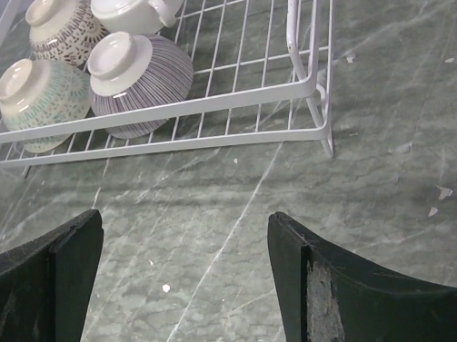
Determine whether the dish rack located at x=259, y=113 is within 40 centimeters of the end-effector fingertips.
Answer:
Yes
